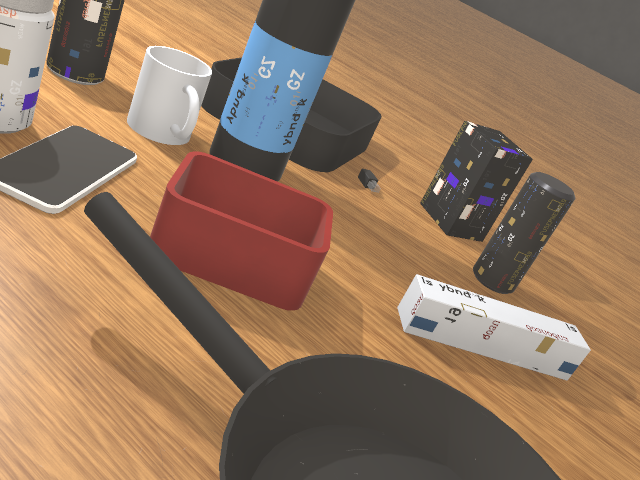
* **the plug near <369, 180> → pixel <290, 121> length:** 0.175 meters
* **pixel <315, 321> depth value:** 0.559 meters
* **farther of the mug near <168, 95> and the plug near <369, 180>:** the plug
